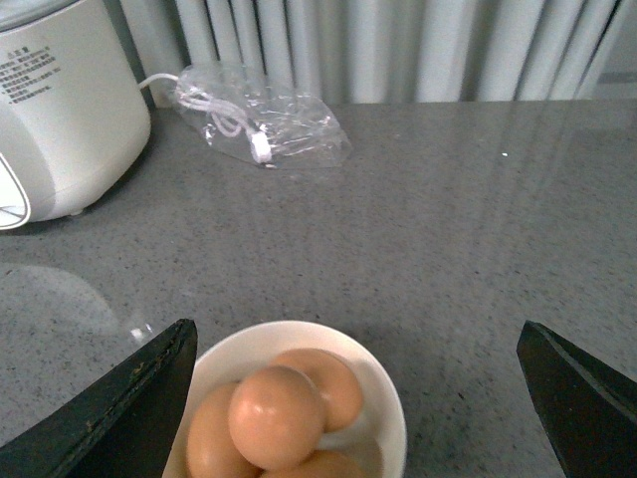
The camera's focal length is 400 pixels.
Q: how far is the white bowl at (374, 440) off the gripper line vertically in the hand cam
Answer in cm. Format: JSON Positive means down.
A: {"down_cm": 12.0}
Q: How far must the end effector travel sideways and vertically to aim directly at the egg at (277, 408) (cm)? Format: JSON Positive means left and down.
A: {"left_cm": 2.5, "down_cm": 6.9}
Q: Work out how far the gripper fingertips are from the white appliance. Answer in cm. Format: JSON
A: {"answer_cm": 34.0}
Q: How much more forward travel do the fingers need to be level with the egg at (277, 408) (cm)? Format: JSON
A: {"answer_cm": 3.0}
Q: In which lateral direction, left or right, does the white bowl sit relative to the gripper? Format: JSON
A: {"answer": "right"}
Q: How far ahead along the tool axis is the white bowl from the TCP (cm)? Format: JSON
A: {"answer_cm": 5.0}
